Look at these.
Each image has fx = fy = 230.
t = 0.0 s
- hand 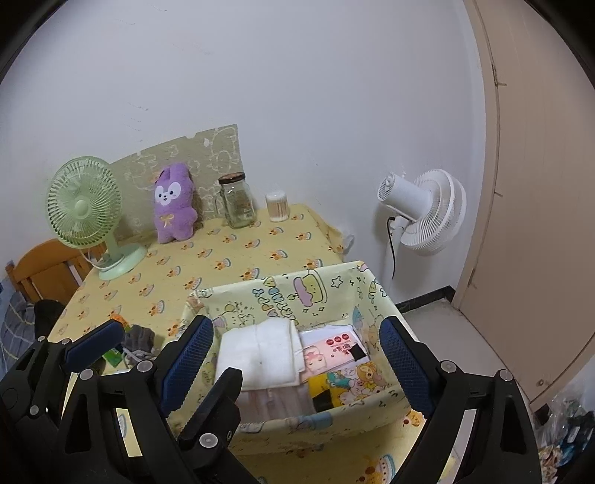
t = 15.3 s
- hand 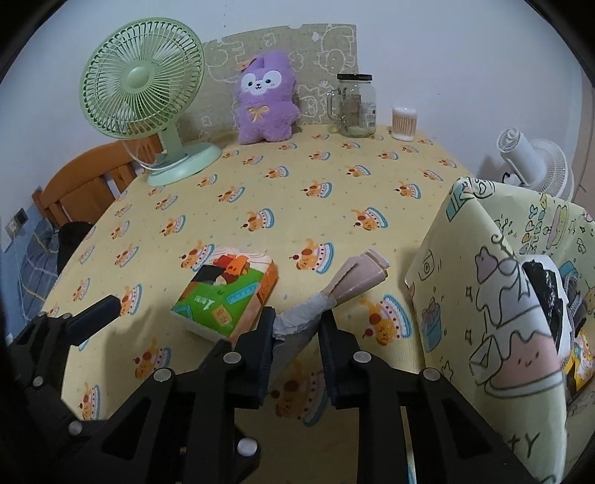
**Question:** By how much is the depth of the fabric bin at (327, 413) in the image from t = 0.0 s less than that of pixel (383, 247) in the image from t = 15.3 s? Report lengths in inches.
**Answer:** 3.3

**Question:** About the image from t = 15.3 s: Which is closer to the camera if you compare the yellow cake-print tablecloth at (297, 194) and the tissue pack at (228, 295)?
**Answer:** tissue pack

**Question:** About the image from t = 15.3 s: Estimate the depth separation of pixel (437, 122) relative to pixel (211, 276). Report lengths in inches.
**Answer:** 11.8

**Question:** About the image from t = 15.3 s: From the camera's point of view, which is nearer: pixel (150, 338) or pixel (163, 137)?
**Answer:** pixel (150, 338)

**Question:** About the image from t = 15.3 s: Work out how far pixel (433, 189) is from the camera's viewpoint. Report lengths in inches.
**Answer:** 10.3

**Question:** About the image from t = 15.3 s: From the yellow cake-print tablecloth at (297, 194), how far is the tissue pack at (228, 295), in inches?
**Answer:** 6.7

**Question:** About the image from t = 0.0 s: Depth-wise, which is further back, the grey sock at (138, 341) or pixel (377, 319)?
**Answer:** grey sock at (138, 341)

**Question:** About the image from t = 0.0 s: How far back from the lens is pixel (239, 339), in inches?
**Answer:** 8.7

